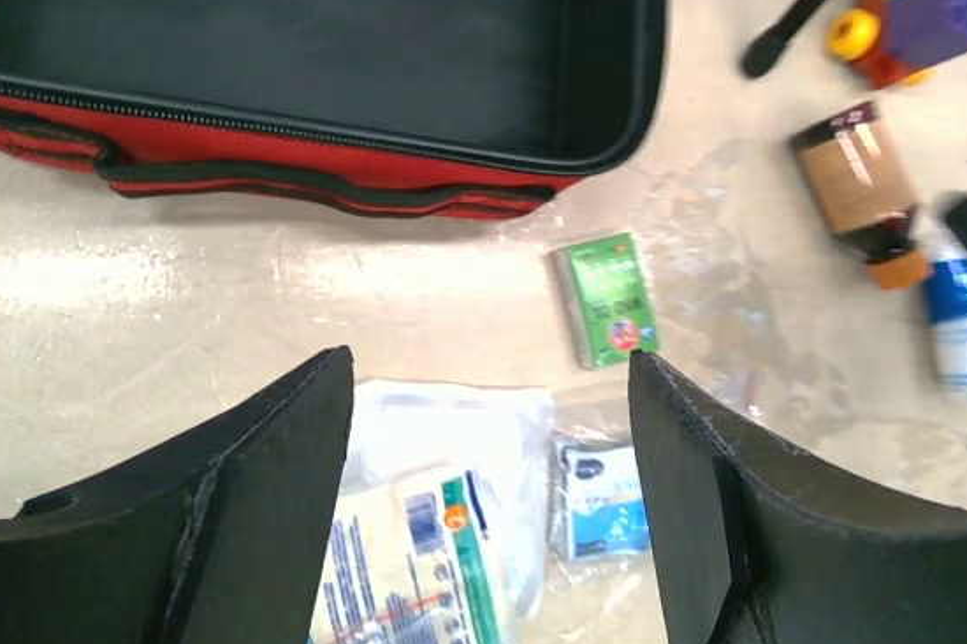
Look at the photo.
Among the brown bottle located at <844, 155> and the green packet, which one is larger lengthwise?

brown bottle

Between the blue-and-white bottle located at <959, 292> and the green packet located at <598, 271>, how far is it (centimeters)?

22.0

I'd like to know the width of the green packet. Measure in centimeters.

3.8

